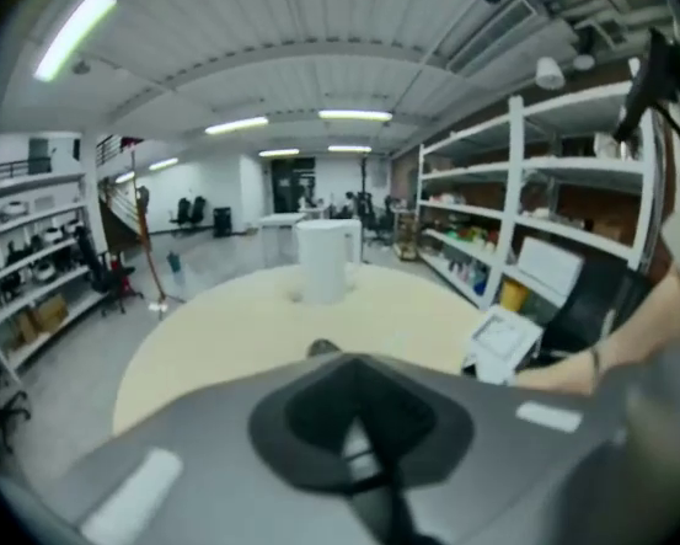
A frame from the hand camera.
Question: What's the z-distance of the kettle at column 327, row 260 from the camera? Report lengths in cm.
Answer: About 52.7 centimetres

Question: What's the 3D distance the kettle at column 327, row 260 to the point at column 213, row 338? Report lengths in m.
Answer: About 0.380 metres

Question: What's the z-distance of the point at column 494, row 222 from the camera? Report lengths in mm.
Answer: About 1680 millimetres

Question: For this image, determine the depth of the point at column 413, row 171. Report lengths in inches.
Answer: About 146.8 inches

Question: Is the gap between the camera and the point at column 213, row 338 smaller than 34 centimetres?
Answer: No

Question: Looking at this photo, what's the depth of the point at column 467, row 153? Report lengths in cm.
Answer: About 188.2 centimetres

